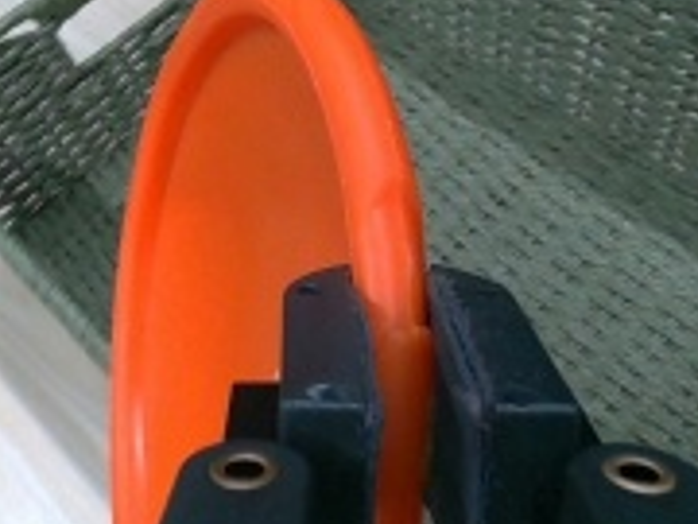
As seen in the photo, which lies farther from the camera: the spot at (17, 79) or the spot at (339, 444)? Tell me briefly.

Looks like the spot at (17, 79).

As seen in the photo, which lies farther from the camera: the spot at (350, 293) or the spot at (440, 13)? Tell me briefly.

Looks like the spot at (440, 13).

As seen in the photo, which lies farther from the camera: the spot at (494, 157) or the spot at (490, 300)? Tell me briefly.

Looks like the spot at (494, 157).

Looking at this photo, what's the depth of the spot at (52, 95)? Answer in a sentence.

The spot at (52, 95) sits about 0.421 meters away.

